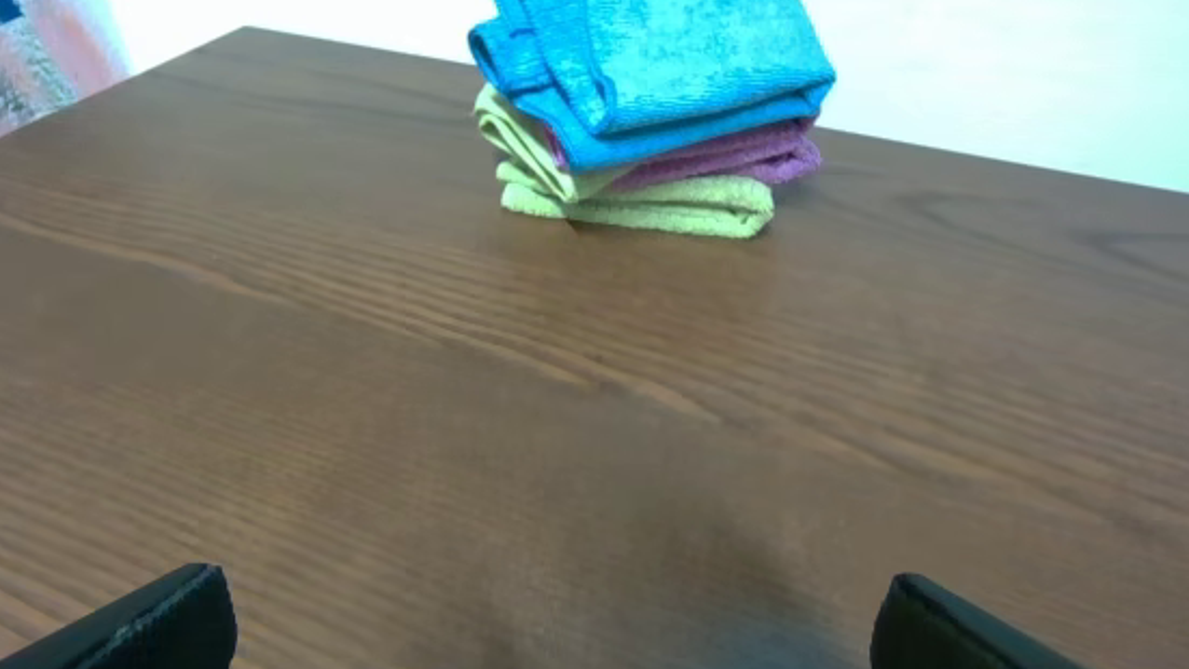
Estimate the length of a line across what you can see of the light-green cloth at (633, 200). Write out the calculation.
Physical size ≈ 16.0 cm
Opposite edges: (504, 193), (773, 209)
Size in the image = sqrt((773 - 504)^2 + (209 - 193)^2) = 269 px
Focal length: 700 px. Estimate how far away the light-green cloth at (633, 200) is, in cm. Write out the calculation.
Distance from the camera = focal length * physical size / size in the image = 700 * 16.0 / 269 = 41.6 cm
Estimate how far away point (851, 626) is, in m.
0.243
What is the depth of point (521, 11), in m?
0.355
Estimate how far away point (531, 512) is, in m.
0.273
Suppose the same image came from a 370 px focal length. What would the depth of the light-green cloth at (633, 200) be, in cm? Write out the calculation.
Distance from the camera = focal length * physical size / size in the image = 370 * 16.0 / 269 = 22.0 cm
